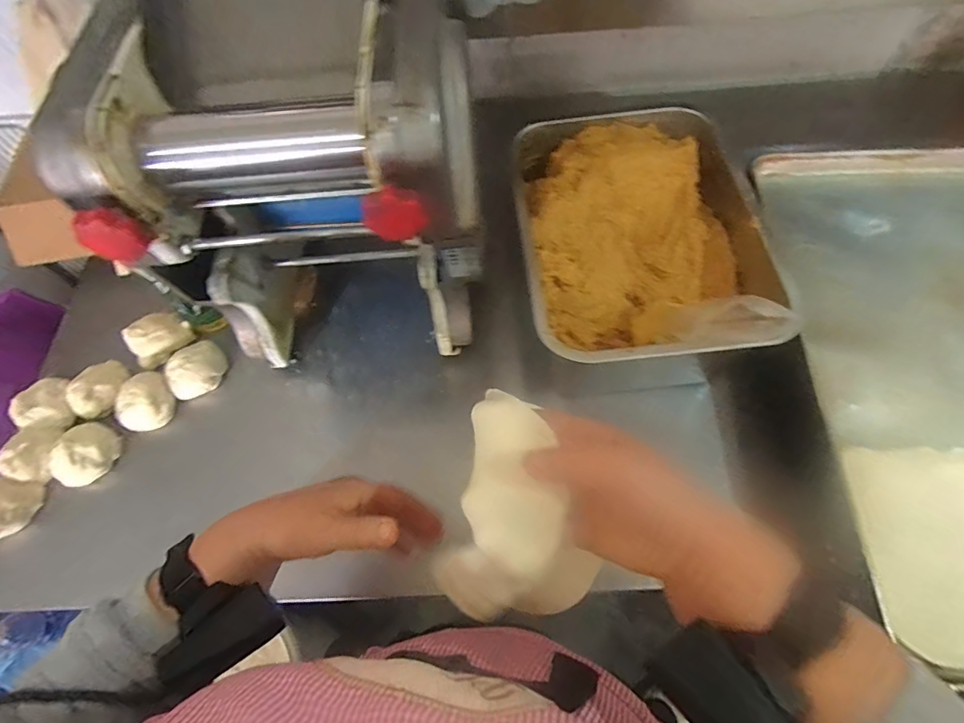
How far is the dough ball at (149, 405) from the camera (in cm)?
62.0
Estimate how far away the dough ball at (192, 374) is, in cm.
63.8
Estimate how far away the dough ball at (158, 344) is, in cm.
64.3
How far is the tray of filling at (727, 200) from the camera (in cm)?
55.8
